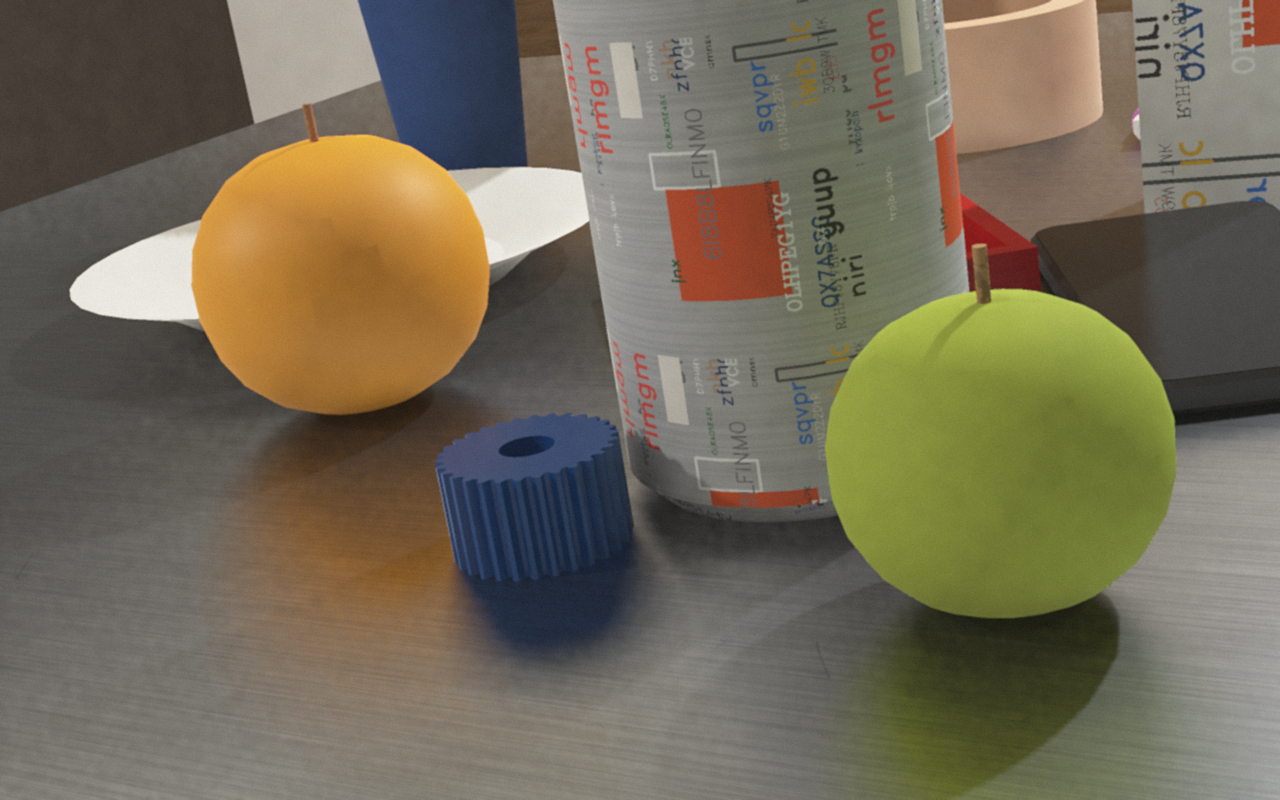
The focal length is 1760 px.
Would a 8 cm slot accommodate the gear widthwise? -> Yes.
Please report the distance between the lens and the phone at pixel (1183, 295). Measure in centimeters. -> 44.8 cm.
